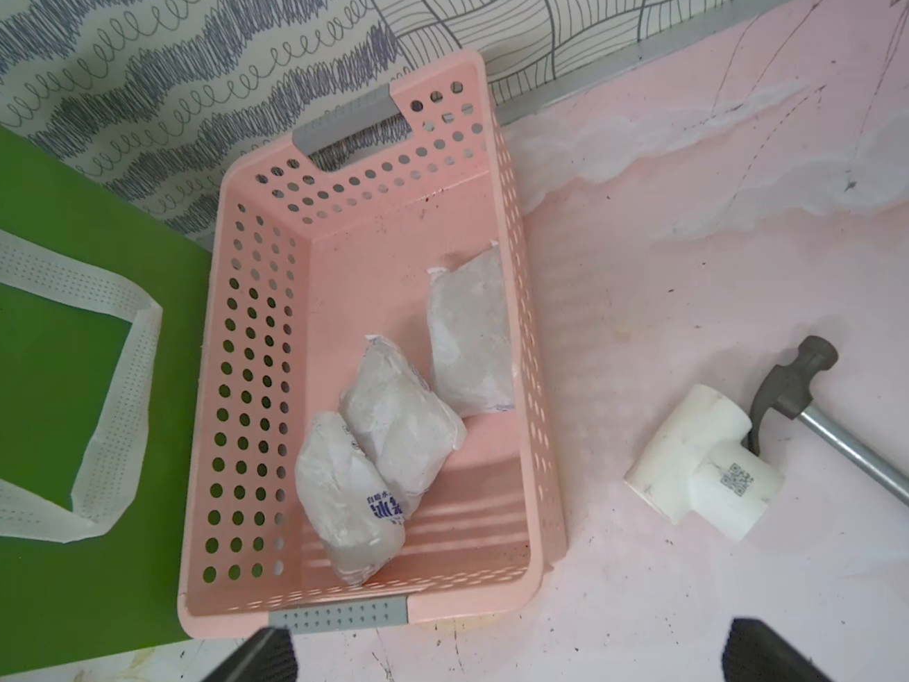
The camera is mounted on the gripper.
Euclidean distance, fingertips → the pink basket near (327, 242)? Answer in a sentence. The Euclidean distance from the gripper fingertips to the pink basket near (327, 242) is 38.6 cm.
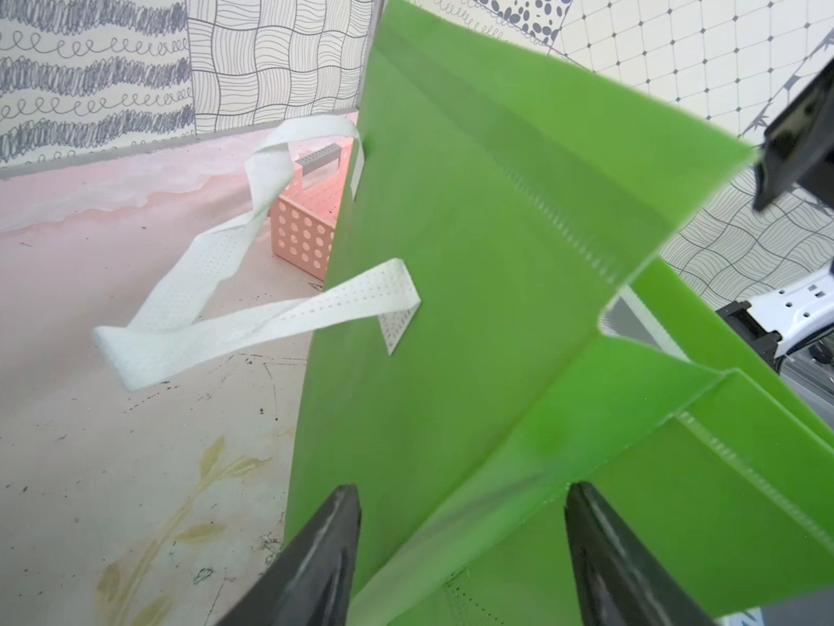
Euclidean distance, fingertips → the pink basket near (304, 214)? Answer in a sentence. The Euclidean distance from the gripper fingertips to the pink basket near (304, 214) is 33.0 cm.
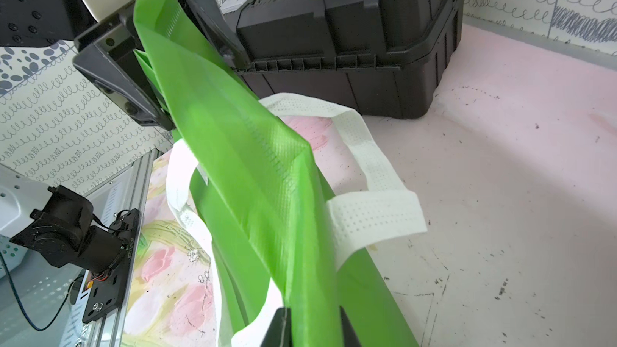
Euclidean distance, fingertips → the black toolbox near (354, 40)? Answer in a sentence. The Euclidean distance from the gripper fingertips to the black toolbox near (354, 40) is 30.3 cm.
